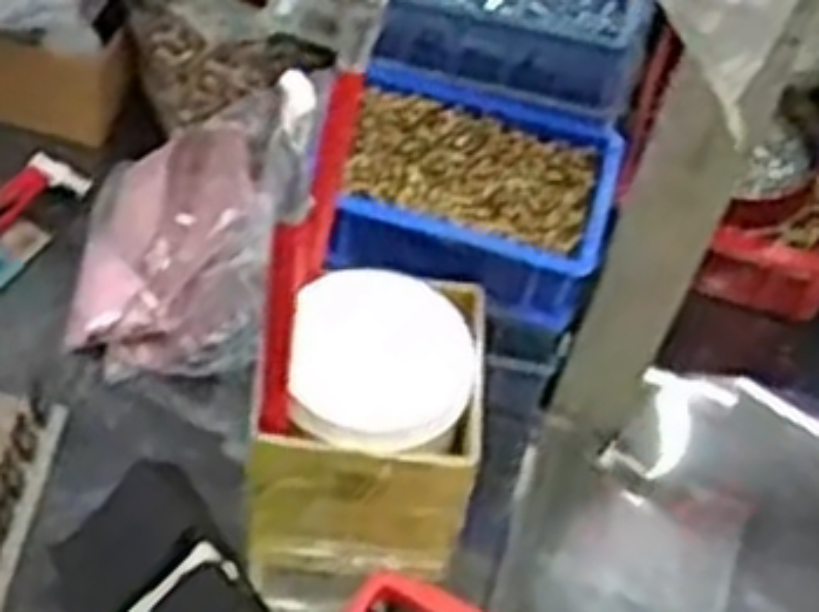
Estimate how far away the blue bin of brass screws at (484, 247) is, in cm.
83.1
